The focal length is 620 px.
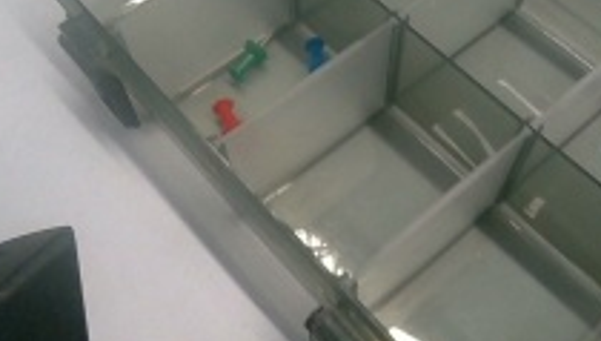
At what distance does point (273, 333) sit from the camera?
174 millimetres

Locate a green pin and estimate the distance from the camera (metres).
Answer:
[250,58], 0.215 metres

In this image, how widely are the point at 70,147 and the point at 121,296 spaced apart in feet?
0.185

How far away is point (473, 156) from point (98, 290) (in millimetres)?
118

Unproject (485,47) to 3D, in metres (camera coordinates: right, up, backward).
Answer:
(0.065, 0.043, -0.218)

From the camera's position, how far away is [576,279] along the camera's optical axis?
17.4 cm

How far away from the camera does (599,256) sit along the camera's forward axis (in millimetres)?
162

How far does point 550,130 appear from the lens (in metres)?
0.170

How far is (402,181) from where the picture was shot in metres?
0.194

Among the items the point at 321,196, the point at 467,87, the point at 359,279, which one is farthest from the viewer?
the point at 321,196

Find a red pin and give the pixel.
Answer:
(227, 116)

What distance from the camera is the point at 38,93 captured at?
220mm

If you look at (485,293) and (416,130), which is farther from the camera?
(416,130)

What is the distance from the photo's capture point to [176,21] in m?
0.188

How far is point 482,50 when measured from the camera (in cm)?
21.8

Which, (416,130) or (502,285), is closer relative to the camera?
(502,285)

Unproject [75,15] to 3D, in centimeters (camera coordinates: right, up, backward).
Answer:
(-6.5, 4.5, -18.9)

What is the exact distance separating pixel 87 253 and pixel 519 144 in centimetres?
12.8

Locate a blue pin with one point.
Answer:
(319, 53)

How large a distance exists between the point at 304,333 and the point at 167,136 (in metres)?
0.080

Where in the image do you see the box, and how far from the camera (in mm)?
(470, 121), 176 mm
